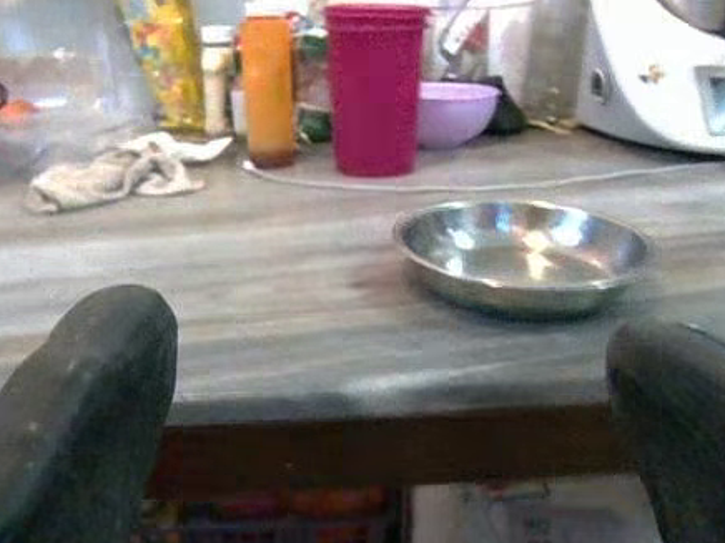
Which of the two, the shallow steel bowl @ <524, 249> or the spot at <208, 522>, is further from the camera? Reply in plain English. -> When the shallow steel bowl @ <524, 249> and the spot at <208, 522> are compared by camera distance, the farther is the spot at <208, 522>.
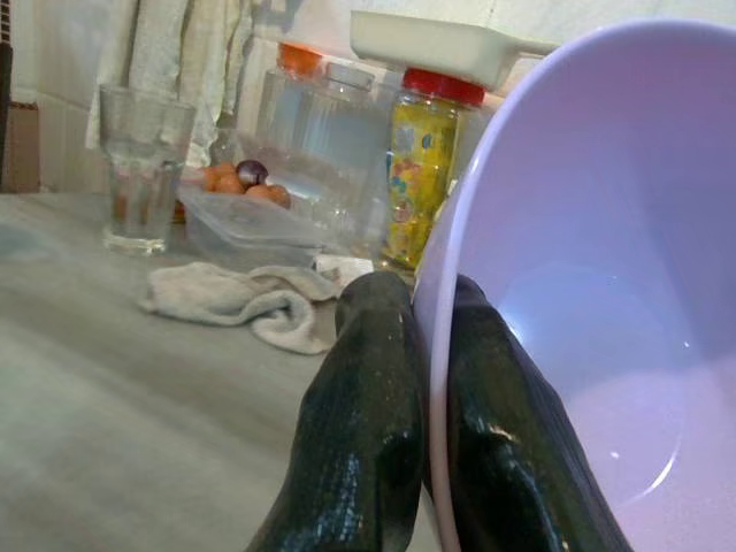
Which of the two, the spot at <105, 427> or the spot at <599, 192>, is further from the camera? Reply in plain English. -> When the spot at <105, 427> and the spot at <599, 192> are compared by camera distance, the farther is the spot at <105, 427>.
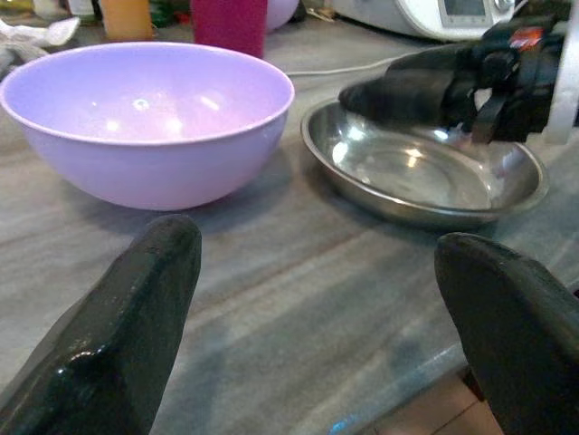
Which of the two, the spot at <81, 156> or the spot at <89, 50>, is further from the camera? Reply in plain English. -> When the spot at <81, 156> and the spot at <89, 50> are compared by camera distance, the farther is the spot at <89, 50>.
